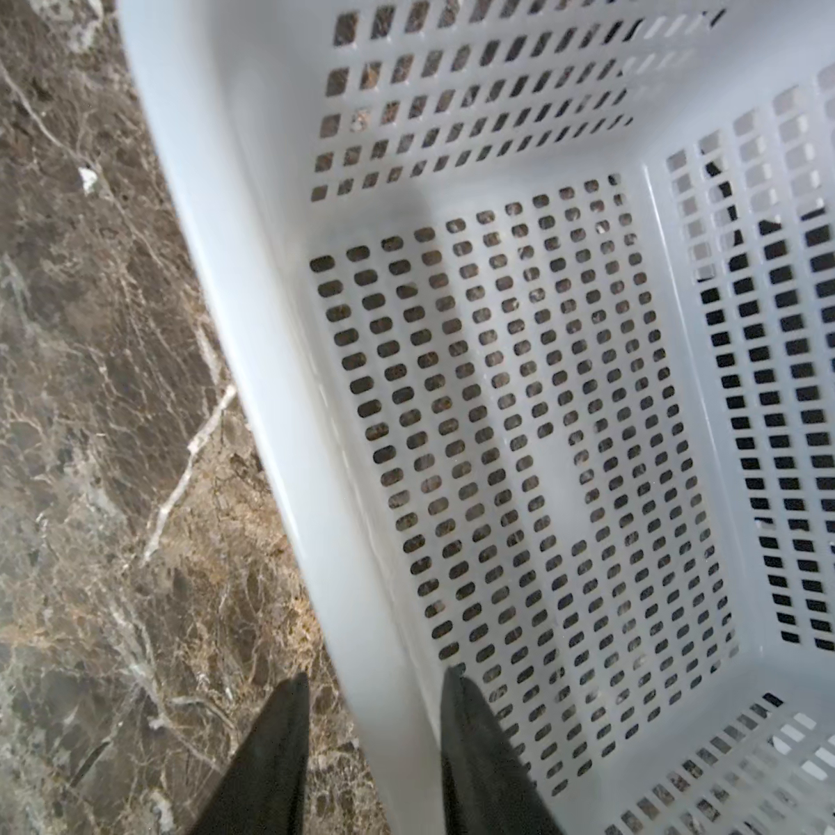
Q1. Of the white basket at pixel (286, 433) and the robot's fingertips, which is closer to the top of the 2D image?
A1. the white basket at pixel (286, 433)

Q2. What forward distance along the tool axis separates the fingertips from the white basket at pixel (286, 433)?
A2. 0.8 cm

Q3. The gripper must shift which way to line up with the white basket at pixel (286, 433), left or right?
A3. left

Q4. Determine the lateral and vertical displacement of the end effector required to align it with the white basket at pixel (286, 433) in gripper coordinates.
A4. left by 1.5 cm, up by 5.1 cm

